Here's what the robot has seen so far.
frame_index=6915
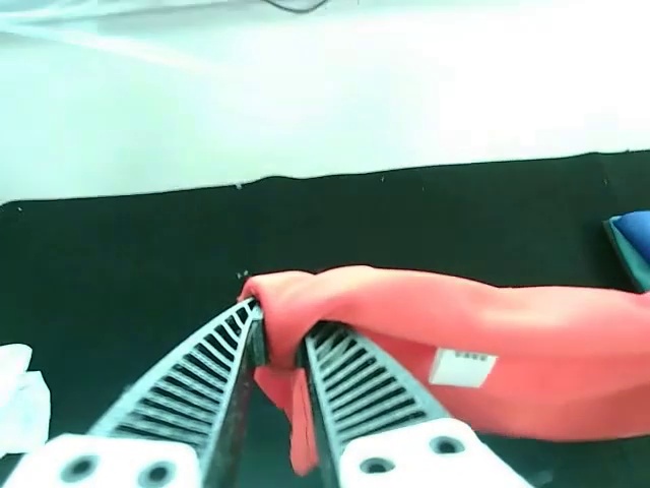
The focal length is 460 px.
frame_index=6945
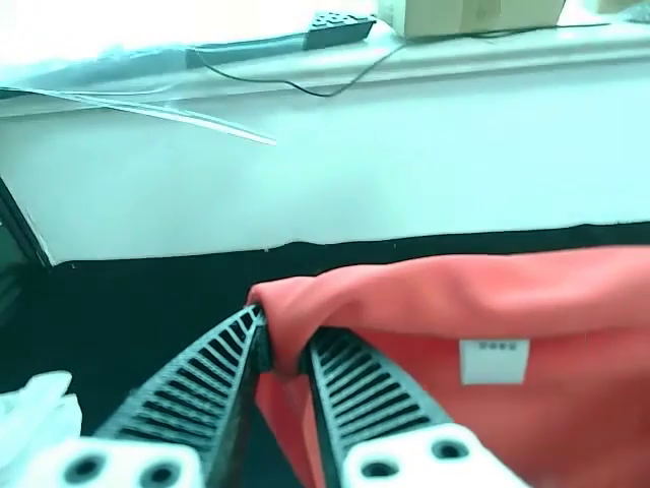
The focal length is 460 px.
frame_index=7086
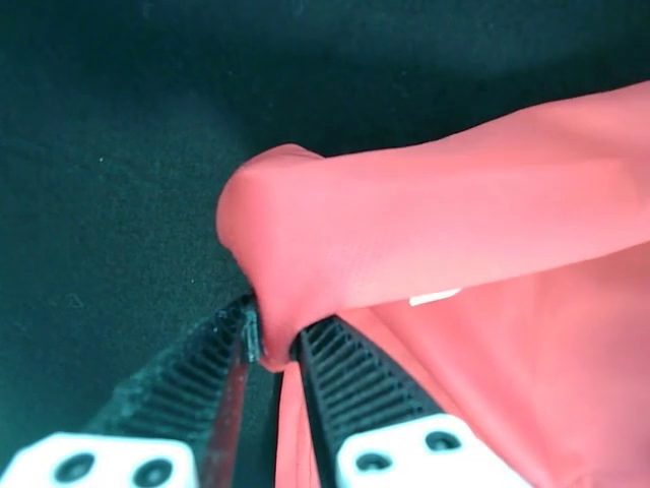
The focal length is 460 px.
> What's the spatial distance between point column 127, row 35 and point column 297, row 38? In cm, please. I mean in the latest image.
6.9 centimeters
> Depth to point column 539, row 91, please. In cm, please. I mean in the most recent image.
19.5 centimeters
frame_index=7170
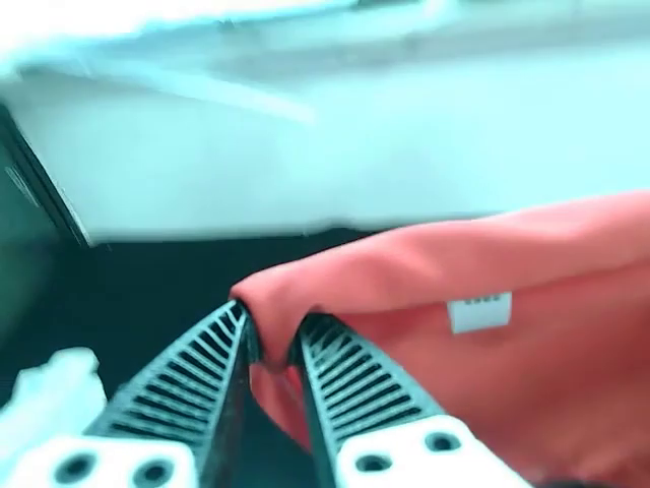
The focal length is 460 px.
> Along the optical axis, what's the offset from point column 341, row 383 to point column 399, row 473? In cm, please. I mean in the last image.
-2.4 centimeters
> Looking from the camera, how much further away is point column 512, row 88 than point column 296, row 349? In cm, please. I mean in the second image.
39.8 centimeters
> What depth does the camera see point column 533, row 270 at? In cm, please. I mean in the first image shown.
51.8 centimeters
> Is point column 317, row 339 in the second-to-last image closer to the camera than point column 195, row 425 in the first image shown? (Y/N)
N
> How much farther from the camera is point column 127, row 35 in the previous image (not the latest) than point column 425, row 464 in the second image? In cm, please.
11.4 centimeters
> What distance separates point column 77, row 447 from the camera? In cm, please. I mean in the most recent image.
7.1 centimeters
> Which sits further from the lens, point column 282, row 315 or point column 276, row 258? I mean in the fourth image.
point column 276, row 258
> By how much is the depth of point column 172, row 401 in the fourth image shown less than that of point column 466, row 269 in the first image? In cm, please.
43.8 centimeters
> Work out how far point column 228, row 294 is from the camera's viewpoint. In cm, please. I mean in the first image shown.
53.7 centimeters
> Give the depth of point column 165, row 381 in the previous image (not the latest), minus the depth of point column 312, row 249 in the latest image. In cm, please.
-53.6 centimeters
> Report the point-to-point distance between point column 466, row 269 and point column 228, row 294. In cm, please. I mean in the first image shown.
27.8 centimeters
